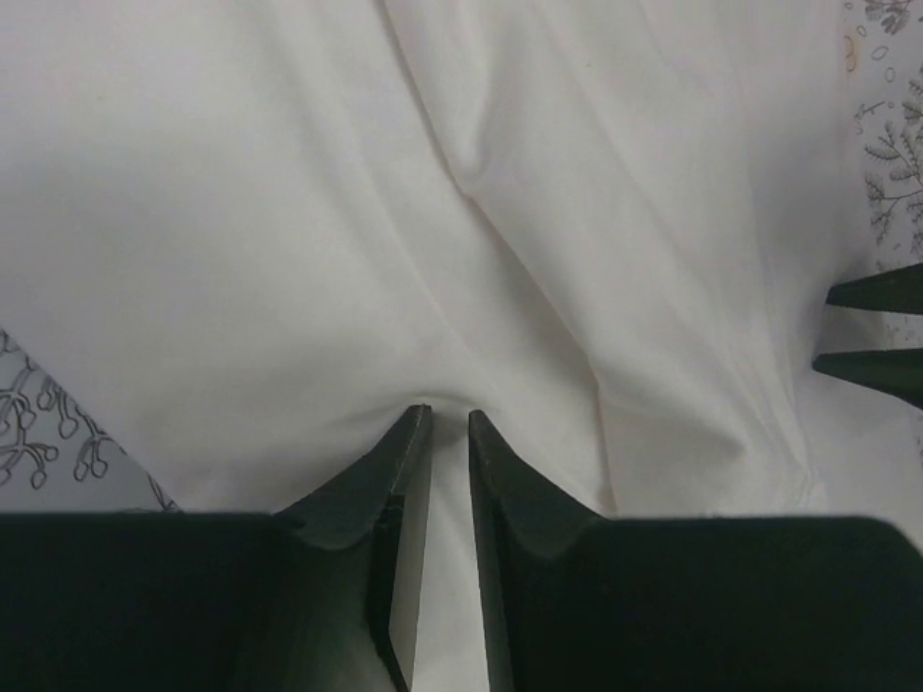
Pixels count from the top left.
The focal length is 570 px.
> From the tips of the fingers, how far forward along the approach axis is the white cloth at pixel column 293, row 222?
2.5 centimeters
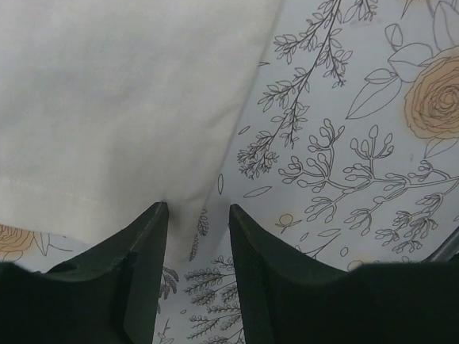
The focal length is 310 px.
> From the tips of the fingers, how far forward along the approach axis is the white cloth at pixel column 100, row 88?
2.4 centimeters
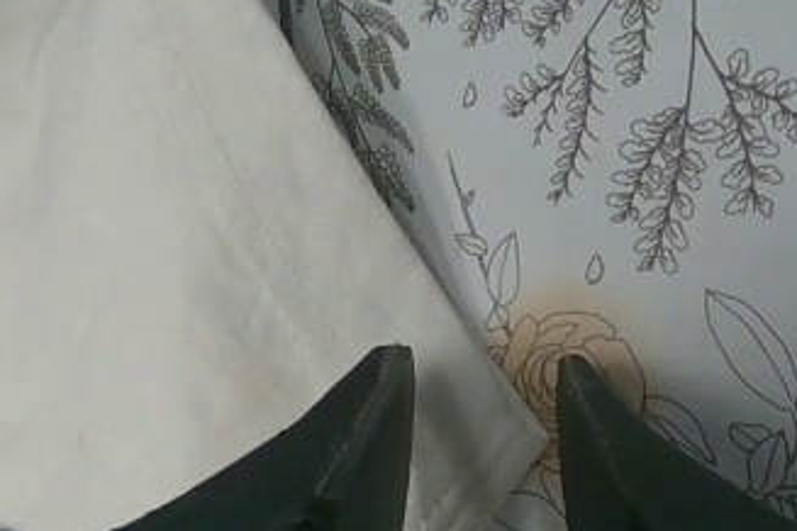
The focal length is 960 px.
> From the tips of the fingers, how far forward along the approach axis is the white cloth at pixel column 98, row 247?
3.2 centimeters
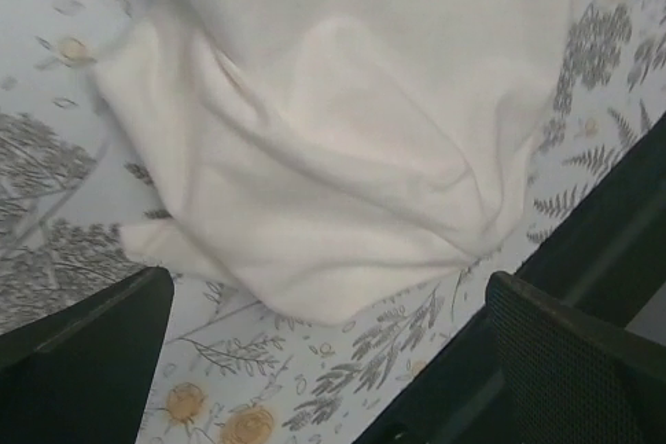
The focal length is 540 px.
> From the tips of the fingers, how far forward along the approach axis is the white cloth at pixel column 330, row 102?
8.7 centimeters
